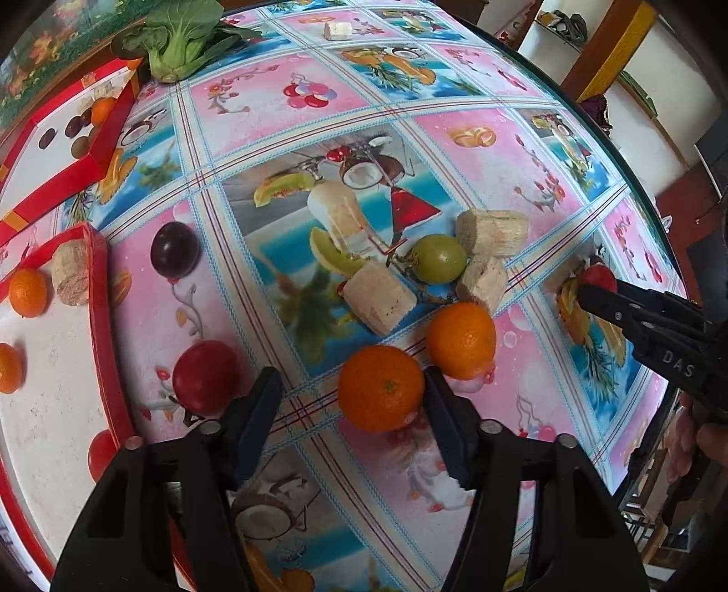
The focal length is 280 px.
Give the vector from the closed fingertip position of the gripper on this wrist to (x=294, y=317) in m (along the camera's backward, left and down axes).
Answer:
(-0.002, 0.026, -0.026)

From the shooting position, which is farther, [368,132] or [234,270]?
[368,132]

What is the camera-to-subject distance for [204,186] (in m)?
0.147

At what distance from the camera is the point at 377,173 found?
0.160 meters

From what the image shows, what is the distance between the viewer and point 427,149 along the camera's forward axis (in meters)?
0.171

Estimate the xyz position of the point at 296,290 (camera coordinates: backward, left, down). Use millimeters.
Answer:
(-136, 26, -4)

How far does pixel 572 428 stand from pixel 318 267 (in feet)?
0.625

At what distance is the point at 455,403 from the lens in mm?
87

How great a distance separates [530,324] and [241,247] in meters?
0.171

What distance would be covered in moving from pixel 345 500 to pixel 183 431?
8.7 centimetres

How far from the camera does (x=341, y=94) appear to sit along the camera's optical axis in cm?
18.2

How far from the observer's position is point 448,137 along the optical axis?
178 mm

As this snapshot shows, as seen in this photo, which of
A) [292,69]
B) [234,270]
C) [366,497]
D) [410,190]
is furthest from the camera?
[292,69]

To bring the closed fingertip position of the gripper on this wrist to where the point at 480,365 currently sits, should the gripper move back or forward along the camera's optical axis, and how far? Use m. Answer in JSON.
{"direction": "back", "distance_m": 0.022}

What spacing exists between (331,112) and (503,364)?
0.203 metres

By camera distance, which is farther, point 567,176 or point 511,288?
point 567,176

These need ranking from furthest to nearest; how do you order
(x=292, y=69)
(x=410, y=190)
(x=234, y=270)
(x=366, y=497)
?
(x=292, y=69) → (x=410, y=190) → (x=234, y=270) → (x=366, y=497)

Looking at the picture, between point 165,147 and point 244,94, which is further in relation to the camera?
point 244,94

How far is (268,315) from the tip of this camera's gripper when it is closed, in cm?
4.7

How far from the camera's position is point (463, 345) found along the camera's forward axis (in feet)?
0.347

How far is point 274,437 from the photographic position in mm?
116

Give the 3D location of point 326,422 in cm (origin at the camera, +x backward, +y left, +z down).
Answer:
(-12.0, 1.1, 5.7)

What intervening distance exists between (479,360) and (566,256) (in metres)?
0.133

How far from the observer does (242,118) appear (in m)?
0.166

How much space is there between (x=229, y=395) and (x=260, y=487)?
0.050m

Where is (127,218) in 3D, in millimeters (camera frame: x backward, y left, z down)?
(-137, 148, -53)

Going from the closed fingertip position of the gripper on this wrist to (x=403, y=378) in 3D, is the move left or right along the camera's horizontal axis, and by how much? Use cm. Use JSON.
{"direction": "right", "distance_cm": 2.0}
